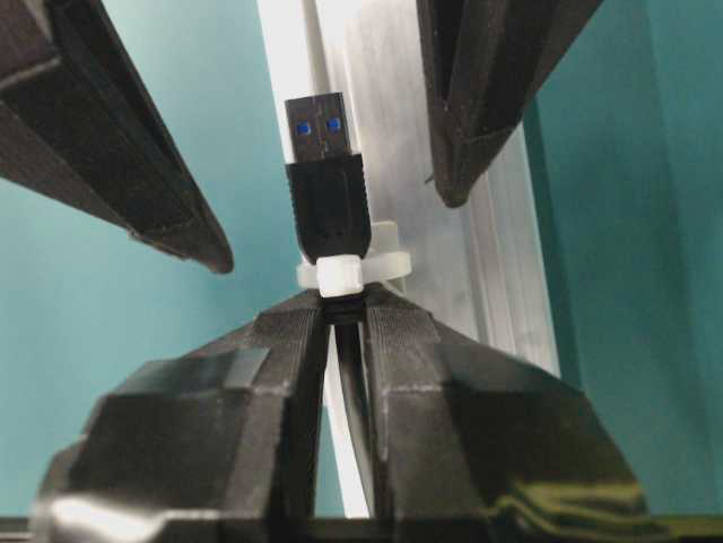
Of the spot at pixel column 191, row 458 and the spot at pixel column 325, row 470, the camera is farther from the spot at pixel column 325, row 470.
Between the spot at pixel column 388, row 264 and the spot at pixel column 247, row 382, the more distant from the lens is the spot at pixel column 388, row 264.
Comparing how far the spot at pixel column 628, row 51 and the spot at pixel column 254, row 328 are from the camera, the nearer is the spot at pixel column 254, row 328.
Looking through the camera, the spot at pixel column 52, row 364 is about 22.0 cm away.
A string stretched from the spot at pixel column 254, row 328 to the spot at pixel column 325, row 470 would measure 11.0 cm.
A string stretched from the spot at pixel column 388, row 264 to the spot at pixel column 247, row 382 would measure 7.0 cm.
